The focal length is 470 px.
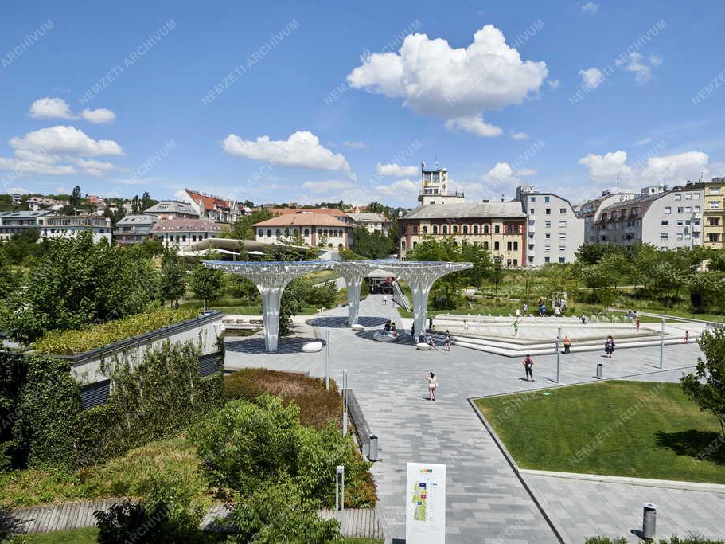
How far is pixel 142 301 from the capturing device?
23318mm

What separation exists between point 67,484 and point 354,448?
27.5 ft

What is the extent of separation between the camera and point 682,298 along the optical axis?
161 ft

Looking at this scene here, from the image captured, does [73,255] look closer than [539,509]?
No

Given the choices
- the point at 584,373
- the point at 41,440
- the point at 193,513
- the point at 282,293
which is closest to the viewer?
the point at 193,513

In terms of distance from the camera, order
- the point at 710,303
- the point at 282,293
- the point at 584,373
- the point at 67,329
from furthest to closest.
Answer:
the point at 710,303 → the point at 282,293 → the point at 584,373 → the point at 67,329

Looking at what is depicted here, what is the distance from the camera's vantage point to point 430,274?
32.6 metres

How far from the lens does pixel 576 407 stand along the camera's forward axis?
19.9m

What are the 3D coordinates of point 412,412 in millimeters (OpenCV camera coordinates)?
(2009, 5672, 19042)

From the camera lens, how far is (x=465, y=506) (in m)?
12.5

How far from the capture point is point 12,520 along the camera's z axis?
449 inches

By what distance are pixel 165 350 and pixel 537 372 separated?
18.8 metres

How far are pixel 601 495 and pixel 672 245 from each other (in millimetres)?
73188

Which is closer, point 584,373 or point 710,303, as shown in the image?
point 584,373

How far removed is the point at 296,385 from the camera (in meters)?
20.7

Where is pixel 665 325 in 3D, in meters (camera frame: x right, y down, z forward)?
(24.58, 4.34, 38.81)

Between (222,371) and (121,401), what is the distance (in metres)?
5.27

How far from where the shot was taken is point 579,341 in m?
32.5

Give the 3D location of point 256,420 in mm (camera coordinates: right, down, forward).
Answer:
(-2258, 3154, 10011)

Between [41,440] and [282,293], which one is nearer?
[41,440]

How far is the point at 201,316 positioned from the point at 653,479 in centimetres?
1690

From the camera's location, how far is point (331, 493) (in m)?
11.5

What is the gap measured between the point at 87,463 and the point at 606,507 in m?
15.1
